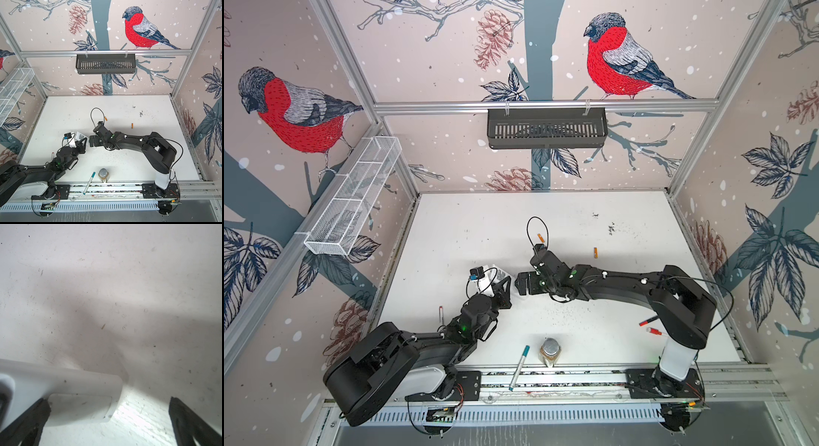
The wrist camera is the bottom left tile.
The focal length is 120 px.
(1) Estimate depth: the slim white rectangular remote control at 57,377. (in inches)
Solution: Maybe 3.9 in.
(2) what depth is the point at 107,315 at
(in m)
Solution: The depth is 0.165 m.
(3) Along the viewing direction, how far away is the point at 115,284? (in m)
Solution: Approximately 0.164 m.
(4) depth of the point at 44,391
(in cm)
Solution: It's 9.3 cm away.
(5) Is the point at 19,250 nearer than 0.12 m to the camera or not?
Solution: no
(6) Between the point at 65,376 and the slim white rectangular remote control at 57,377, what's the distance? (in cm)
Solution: It's about 0.7 cm.
